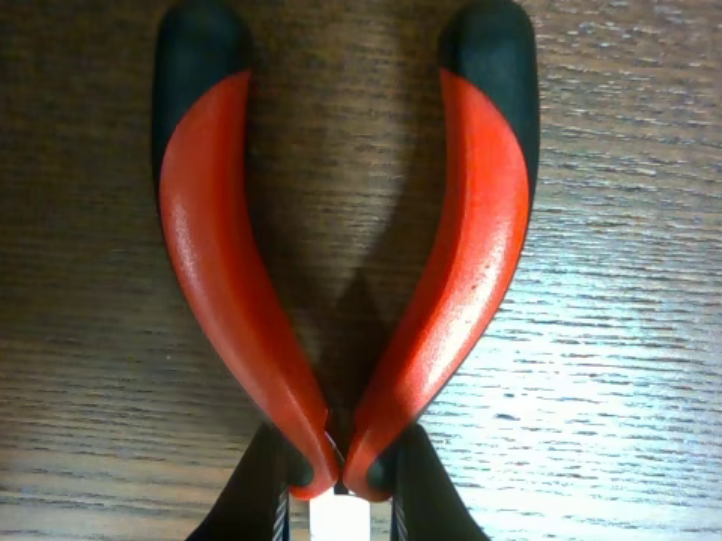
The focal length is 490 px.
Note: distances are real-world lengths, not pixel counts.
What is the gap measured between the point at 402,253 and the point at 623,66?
4.2cm

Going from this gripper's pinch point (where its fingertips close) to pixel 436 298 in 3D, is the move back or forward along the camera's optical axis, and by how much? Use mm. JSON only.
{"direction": "back", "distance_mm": 21}

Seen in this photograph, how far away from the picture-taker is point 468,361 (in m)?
0.092

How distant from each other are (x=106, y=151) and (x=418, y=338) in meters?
0.056

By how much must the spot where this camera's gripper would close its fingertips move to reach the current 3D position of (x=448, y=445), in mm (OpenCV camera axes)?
(22, 2, 6)

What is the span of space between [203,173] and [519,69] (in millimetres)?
44

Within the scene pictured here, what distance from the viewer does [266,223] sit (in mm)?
78

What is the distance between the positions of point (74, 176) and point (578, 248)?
0.082 m

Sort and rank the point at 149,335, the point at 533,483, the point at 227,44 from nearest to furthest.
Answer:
the point at 227,44 → the point at 149,335 → the point at 533,483

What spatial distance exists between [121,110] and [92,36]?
0.010m

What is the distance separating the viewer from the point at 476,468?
104mm

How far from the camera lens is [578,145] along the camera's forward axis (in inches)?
2.94

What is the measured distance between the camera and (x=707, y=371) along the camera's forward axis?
9.5 cm

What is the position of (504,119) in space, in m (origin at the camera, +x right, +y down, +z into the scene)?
(0.019, -0.020, 0.065)

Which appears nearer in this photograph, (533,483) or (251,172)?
(251,172)

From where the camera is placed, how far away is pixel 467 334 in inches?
2.95

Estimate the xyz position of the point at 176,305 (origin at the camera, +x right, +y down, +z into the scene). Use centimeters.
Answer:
(-3.2, 0.6, 8.4)

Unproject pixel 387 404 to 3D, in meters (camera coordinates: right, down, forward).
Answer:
(0.004, 0.022, 0.081)

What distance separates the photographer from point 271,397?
0.079 m

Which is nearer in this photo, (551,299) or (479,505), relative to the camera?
(551,299)

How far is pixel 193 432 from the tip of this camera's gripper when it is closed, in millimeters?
30

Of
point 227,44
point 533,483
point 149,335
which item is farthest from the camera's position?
point 533,483

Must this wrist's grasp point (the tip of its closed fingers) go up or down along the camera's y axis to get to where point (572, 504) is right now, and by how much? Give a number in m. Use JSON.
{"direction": "down", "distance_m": 0.018}

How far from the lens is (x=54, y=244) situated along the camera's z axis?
0.078 meters

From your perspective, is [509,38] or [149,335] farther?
[149,335]

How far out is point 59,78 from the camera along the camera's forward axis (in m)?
0.067
